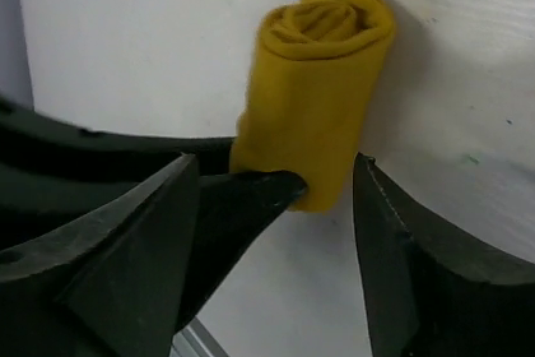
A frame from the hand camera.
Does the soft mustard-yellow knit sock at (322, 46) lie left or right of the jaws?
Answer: right
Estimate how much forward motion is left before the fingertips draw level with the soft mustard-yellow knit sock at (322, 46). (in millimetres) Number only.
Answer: 32
